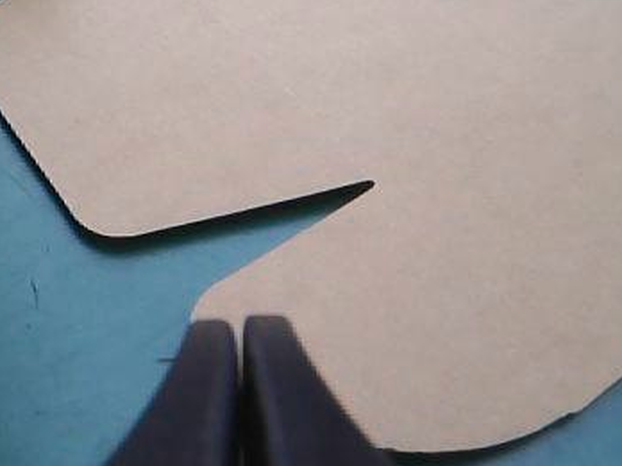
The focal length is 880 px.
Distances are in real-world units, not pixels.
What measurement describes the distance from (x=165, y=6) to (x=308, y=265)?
0.14 metres

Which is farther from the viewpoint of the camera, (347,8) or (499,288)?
(347,8)

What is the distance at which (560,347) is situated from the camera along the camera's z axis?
0.31 m

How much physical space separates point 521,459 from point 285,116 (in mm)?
148

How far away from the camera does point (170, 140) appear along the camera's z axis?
330 mm

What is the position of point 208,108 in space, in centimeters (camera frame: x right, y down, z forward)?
(-4.0, -4.9, 34.1)

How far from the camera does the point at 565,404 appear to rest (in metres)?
0.29

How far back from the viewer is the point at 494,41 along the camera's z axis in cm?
38.3

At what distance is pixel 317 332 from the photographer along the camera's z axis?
0.29 m

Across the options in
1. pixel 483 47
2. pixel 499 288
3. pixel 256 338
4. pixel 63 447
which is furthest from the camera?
pixel 483 47

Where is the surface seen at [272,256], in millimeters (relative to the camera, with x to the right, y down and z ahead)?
(-13, 8, 309)

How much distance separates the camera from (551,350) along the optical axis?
12.01 inches

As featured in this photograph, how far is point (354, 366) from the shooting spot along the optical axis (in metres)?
0.29

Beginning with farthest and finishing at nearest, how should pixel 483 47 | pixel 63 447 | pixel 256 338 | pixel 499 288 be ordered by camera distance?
pixel 483 47, pixel 499 288, pixel 63 447, pixel 256 338

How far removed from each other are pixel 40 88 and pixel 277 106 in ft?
0.31

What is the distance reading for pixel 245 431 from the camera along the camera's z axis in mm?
103

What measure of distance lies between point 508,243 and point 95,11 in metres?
0.19

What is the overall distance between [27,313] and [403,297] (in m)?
0.12

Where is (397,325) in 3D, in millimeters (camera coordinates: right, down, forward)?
(28, 31, 302)

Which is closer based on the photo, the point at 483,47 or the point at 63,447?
the point at 63,447

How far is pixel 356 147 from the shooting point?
1.117 ft

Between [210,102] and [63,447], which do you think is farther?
[210,102]

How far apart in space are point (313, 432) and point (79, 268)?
0.22 m
